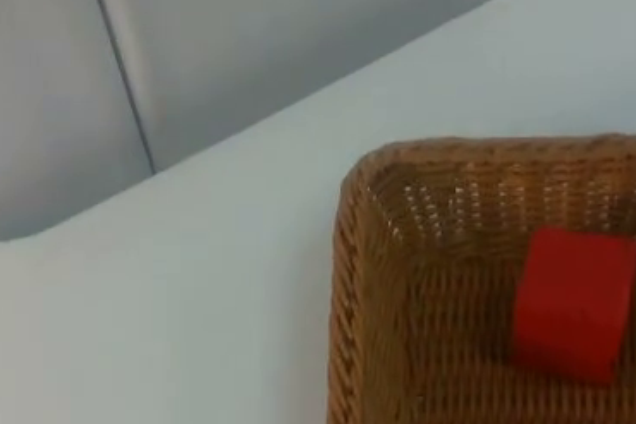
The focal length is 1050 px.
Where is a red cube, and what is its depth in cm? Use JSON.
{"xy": [573, 297], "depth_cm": 45.9}
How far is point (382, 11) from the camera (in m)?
0.662
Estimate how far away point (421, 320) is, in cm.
51.9
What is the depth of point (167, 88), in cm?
59.7
